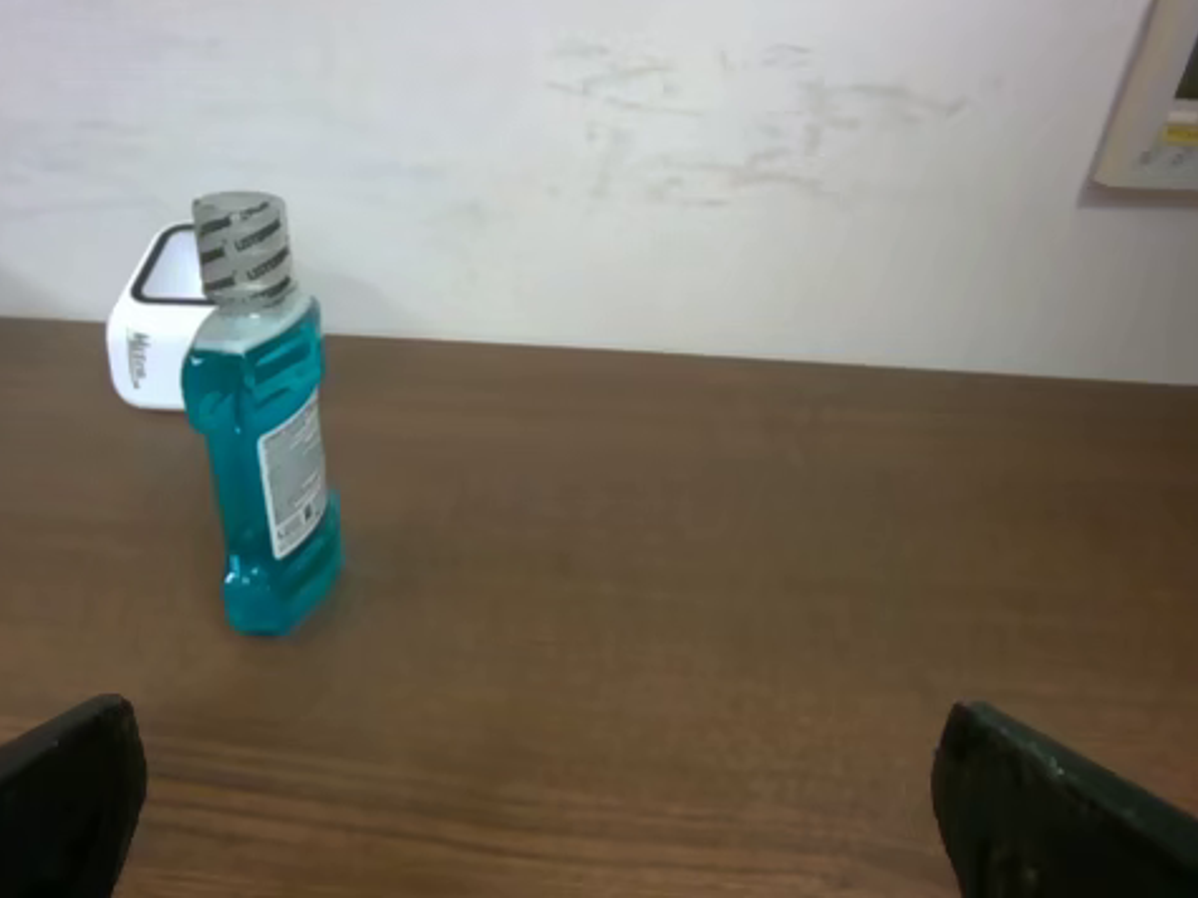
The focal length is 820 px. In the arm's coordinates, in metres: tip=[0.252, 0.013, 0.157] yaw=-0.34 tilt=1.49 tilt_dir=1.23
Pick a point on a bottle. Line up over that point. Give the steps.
Bottle: pixel (253, 367)
Going straight down, the gripper lands: below the image
Offset right in the image ≈ -0.099 m
Offset up in the image ≈ 0.197 m
Image right, in the arm's axes = (cos(yaw), sin(yaw)) = (cos(-0.34), sin(-0.34)) = (0.943, -0.333)
Image up, in the arm's axes = (-sin(yaw), cos(yaw)) = (0.333, 0.943)
Move = offset right * image right + offset up * image up = -0.099 * (0.943, -0.333) + 0.197 * (0.333, 0.943) = (-0.028, 0.219) m
Target = tip + move = (0.252, 0.013) + (-0.028, 0.219) = (0.224, 0.232) m
Distance to move = sqrt((-0.028)^2 + 0.219^2) = 0.221 m
Lined up to begin with (within 0.02 m)? 0.221 >= 0.02, so no
